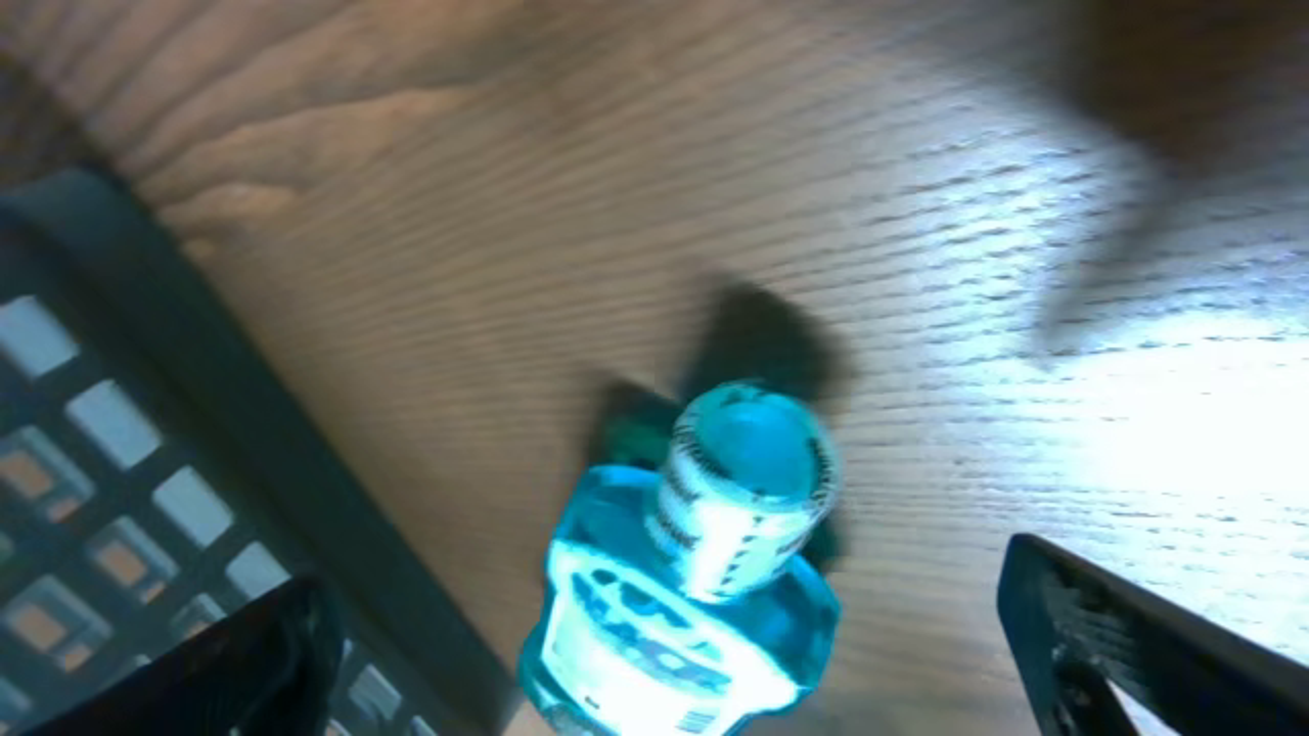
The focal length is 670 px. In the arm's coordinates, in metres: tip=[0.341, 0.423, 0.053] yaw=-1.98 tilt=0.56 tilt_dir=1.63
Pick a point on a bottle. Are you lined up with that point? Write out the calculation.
Bottle: at (680, 642)
Where the gripper would land: (737, 466)
Gap right in the image ≈ -0.006 m
Gap up in the image ≈ -0.053 m
Image right, in the arm's axes = (cos(yaw), sin(yaw)) = (cos(-1.98), sin(-1.98)) = (-0.398, -0.917)
Image up, in the arm's axes = (-sin(yaw), cos(yaw)) = (0.917, -0.398)
Move = gap right * image right + gap up * image up = -0.006 * (-0.398, -0.917) + (-0.053) * (0.917, -0.398) = (-0.046, 0.027) m
Target = tip + move = (0.341, 0.423) + (-0.046, 0.027) = (0.295, 0.450) m
Length of the move = sqrt((-0.046)^2 + 0.027^2) = 0.053 m
Lined up (within 0.02 m)? 0.053 >= 0.02, so no
